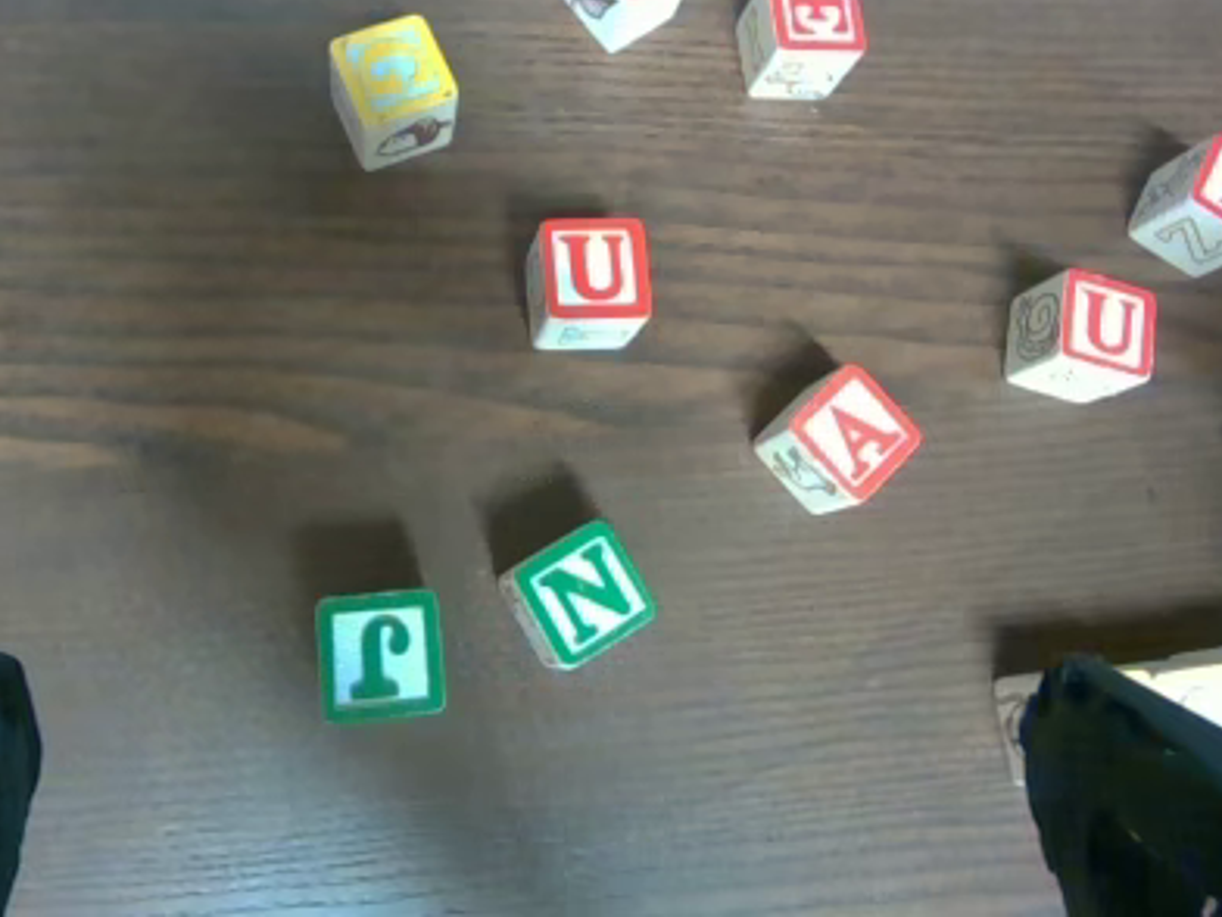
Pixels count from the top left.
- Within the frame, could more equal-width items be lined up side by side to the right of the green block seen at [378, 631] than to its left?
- Yes
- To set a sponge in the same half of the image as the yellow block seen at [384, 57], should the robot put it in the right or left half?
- Left
